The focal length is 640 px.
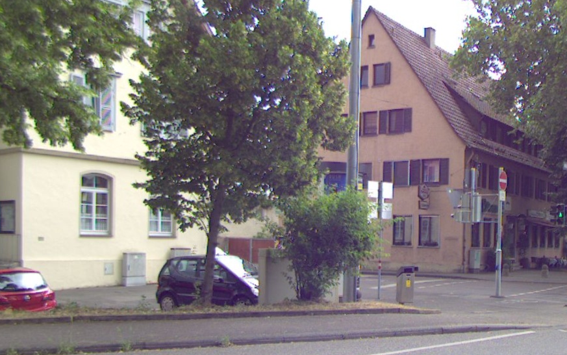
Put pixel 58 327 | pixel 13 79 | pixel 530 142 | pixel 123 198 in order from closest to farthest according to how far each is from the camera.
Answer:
1. pixel 58 327
2. pixel 13 79
3. pixel 123 198
4. pixel 530 142

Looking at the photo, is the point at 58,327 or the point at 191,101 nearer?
the point at 58,327

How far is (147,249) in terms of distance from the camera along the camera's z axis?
2575 cm

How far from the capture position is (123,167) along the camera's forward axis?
25245 millimetres

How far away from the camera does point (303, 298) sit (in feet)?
42.4

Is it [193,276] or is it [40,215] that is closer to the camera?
[193,276]

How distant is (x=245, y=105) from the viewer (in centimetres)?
1262

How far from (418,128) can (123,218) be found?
16864 millimetres

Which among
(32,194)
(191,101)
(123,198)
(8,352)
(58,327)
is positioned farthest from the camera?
(123,198)

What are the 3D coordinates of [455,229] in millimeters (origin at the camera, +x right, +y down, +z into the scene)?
(9048, 2542, 32750)

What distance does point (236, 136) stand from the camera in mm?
12633

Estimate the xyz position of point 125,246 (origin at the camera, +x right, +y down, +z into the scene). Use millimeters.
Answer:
(-5881, 2554, 25083)

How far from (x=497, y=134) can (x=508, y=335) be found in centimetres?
3131

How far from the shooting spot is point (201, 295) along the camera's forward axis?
12845mm

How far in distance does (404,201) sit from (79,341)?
2787 cm

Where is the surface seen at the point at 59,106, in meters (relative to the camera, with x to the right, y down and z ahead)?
(-4.75, -1.41, 14.86)

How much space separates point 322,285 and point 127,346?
23.2ft

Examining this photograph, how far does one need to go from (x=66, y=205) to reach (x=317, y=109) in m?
13.8

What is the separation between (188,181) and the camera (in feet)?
41.3

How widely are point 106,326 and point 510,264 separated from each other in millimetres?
30742

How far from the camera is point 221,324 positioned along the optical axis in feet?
32.9

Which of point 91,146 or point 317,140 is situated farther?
point 91,146

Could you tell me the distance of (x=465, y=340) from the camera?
31.4 ft
